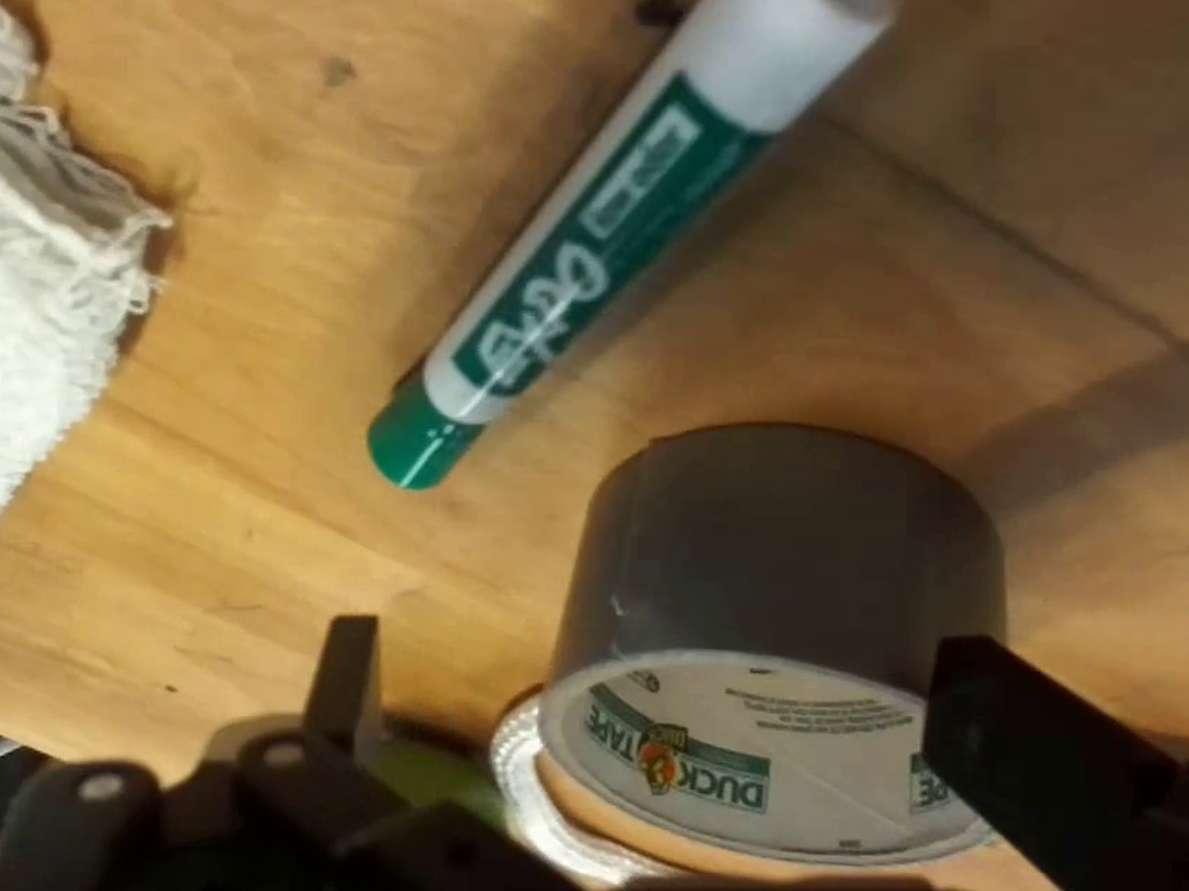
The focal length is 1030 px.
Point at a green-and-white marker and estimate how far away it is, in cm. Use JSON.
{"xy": [760, 53], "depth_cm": 11.1}
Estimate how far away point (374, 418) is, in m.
0.197
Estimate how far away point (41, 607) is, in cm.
35.0
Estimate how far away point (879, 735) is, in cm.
20.4
